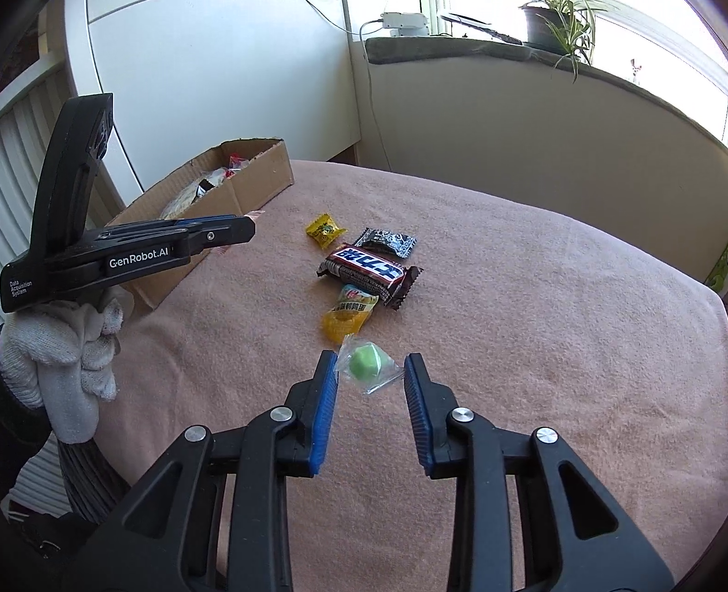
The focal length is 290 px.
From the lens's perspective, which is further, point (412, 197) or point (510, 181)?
point (510, 181)

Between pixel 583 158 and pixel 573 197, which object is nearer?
pixel 583 158

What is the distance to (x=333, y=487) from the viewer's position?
12.9 centimetres

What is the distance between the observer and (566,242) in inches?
8.79

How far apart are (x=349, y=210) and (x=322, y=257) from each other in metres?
0.07

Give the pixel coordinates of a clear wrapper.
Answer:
(365,366)

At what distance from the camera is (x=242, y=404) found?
6.54 inches

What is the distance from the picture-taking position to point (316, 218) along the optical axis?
0.29 metres

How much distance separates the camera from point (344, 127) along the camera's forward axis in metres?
0.69

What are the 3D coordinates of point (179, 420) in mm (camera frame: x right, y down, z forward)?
(-131, 89, 157)

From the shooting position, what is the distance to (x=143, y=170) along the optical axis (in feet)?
1.04

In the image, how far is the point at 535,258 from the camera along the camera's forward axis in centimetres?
21.7

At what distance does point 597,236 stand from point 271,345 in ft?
1.08

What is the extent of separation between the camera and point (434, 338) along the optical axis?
0.18 m

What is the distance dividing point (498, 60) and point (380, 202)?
50.5cm

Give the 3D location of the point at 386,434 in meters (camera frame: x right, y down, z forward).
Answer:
(0.012, 0.078, 0.147)

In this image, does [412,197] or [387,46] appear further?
[387,46]

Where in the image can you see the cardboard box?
[255,181]

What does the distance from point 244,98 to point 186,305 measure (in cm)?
43.7
